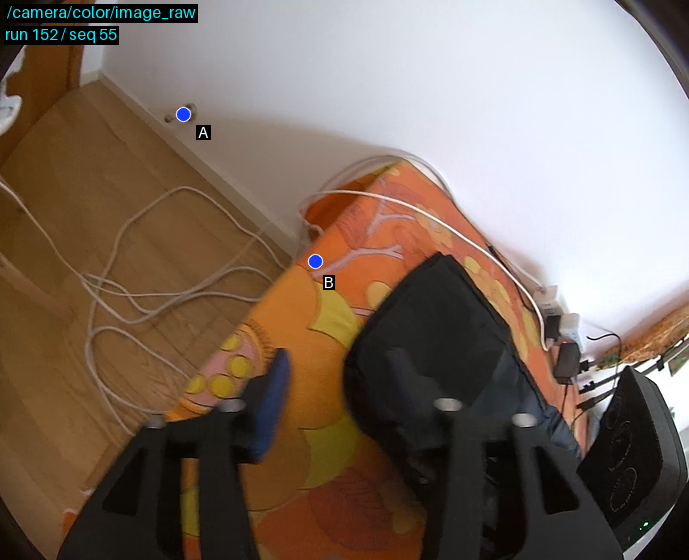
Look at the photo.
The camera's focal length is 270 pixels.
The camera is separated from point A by 434 mm.
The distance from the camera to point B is 176 mm.
